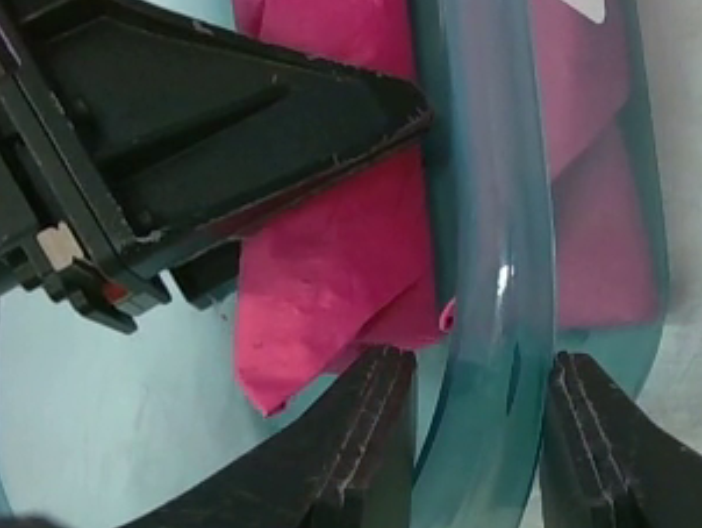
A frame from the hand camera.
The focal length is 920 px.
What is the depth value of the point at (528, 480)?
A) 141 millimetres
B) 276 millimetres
A
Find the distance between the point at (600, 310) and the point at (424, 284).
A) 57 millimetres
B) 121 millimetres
A
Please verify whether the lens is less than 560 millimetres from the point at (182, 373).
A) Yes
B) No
A
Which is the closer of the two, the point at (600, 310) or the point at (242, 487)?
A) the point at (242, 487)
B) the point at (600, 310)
A
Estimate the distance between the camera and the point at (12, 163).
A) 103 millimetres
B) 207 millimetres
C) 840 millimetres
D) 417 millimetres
B
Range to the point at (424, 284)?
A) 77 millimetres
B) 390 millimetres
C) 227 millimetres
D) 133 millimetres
C
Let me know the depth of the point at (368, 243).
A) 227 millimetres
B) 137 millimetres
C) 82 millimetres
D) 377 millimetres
A
